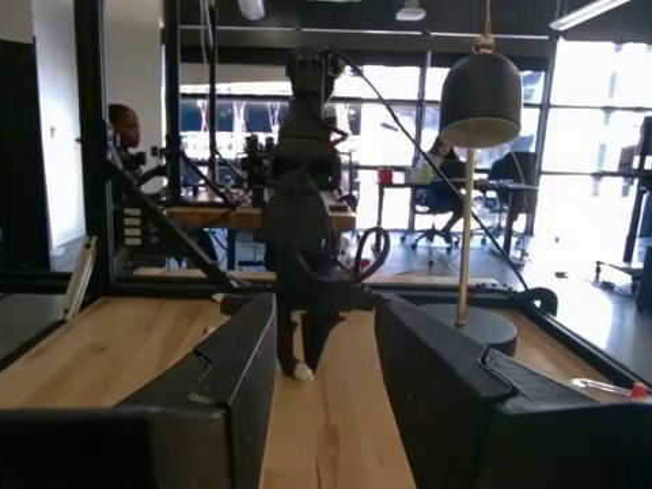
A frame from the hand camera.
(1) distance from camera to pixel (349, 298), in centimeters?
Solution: 46.6
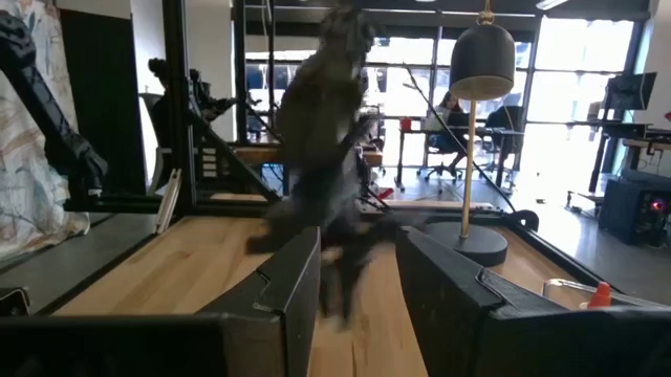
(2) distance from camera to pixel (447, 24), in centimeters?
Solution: 485.4
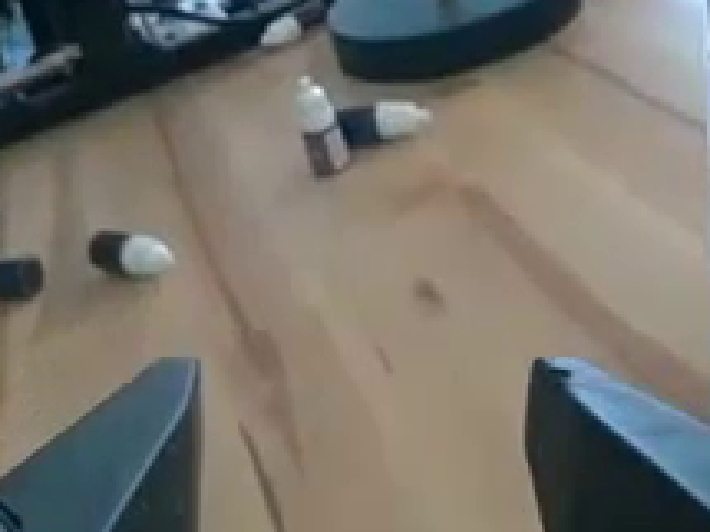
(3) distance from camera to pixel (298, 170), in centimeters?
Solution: 54.2
